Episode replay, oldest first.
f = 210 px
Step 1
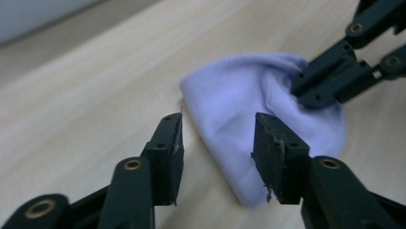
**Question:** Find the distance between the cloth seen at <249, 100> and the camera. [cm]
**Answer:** 12.2 cm

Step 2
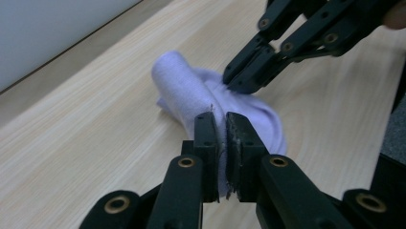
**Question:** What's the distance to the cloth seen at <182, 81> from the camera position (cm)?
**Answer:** 9.9 cm

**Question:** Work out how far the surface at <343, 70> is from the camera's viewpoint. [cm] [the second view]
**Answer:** 19.6 cm

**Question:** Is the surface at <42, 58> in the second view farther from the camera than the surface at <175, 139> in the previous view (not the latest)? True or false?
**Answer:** true

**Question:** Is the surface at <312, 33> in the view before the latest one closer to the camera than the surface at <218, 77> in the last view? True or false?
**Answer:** false

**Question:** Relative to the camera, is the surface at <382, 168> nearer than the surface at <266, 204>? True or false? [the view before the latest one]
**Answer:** false

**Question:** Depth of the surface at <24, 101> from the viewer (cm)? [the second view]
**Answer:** 17.0 cm

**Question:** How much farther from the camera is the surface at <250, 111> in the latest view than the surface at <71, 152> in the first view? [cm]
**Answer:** 2.3 cm

